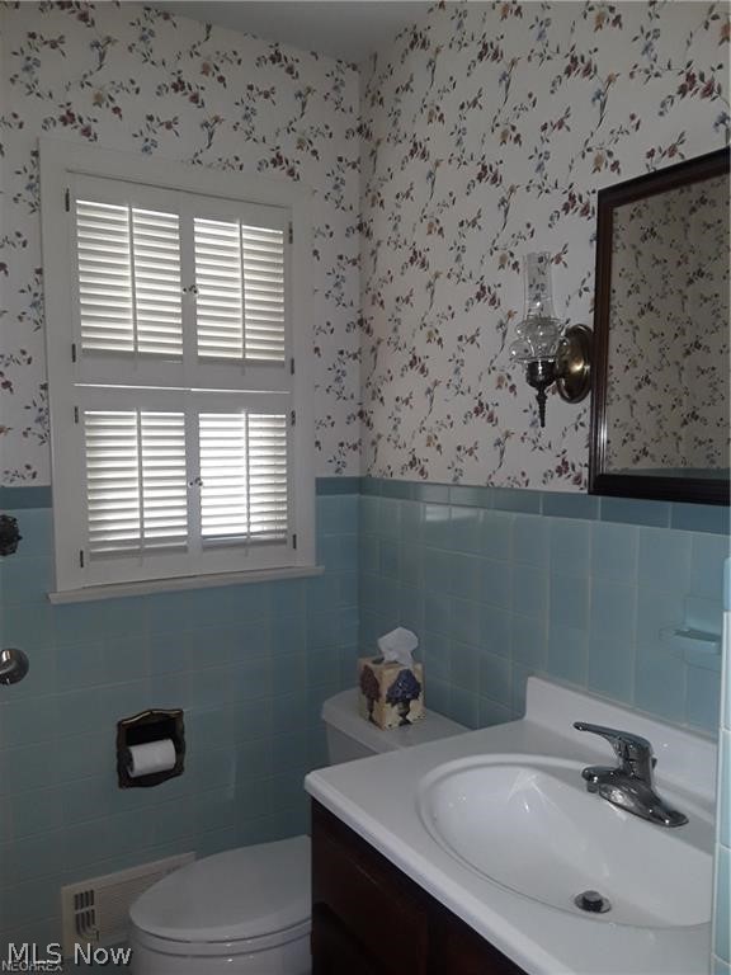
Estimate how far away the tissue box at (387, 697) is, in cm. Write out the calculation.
Edges: (380, 656), (380, 729)
Actual size ≈ 17.6 cm
Size in pixels = 729 - 656 = 73 px
Focal length ≈ 790 px
Distance = focal length × actual size / size in pixels = 790 × 17.6 / 73 = 190.5 cm
